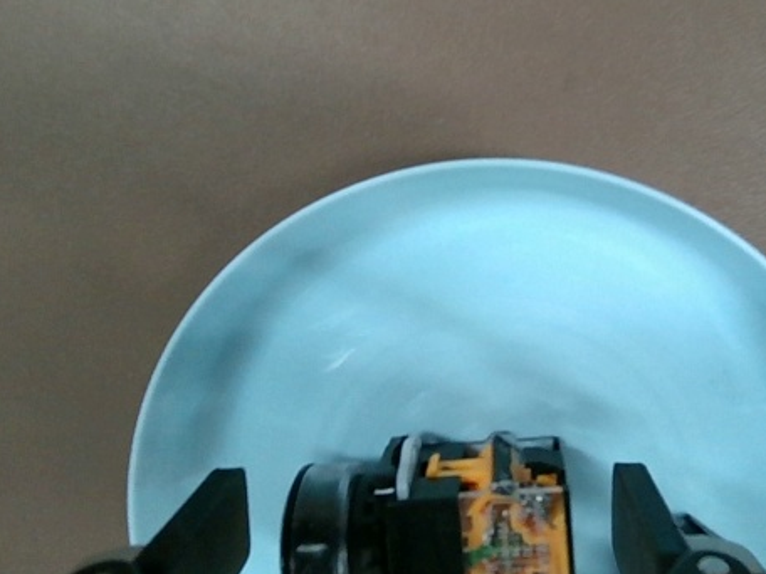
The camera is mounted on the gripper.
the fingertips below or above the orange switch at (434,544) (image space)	above
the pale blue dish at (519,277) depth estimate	16.2 centimeters
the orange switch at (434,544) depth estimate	14.7 centimeters
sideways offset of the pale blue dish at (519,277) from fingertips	2.2 centimeters right
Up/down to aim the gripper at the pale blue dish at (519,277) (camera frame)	up
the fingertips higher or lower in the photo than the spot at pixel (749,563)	higher
